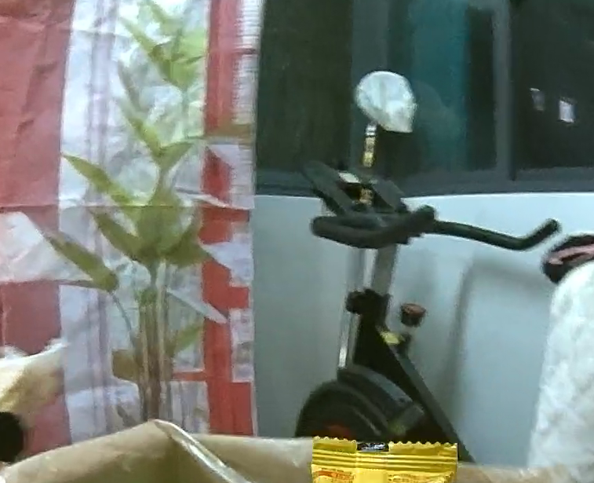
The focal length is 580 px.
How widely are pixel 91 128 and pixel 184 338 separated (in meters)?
0.442

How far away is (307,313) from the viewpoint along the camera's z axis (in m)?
1.687

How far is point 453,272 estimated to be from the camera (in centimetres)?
146.8

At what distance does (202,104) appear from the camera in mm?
1148

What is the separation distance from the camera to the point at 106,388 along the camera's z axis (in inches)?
40.92

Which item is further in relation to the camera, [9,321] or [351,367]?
[351,367]

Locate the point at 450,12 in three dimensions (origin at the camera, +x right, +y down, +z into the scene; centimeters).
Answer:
(45.4, -75.0, 174.1)

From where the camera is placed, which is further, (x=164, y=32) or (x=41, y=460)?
(x=164, y=32)

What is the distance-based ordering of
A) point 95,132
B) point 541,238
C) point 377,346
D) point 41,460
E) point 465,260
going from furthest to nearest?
point 465,260, point 377,346, point 541,238, point 95,132, point 41,460

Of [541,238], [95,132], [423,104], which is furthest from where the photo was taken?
[423,104]

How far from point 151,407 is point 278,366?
1.953ft

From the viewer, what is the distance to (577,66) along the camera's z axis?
1330 mm

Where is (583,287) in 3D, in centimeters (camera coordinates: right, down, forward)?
(40.2, 5.2, 76.2)

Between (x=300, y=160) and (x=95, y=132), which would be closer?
(x=95, y=132)

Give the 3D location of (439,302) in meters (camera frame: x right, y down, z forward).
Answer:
(0.372, 0.156, 1.503)

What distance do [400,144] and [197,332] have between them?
980mm

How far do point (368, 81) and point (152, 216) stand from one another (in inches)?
37.20

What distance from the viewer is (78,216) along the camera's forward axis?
1.017 meters

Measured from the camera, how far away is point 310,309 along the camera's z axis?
1690 mm

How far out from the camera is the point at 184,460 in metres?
0.414

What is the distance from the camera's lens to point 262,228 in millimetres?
1646

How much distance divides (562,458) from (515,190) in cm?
90.3

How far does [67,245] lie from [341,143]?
1.139 meters
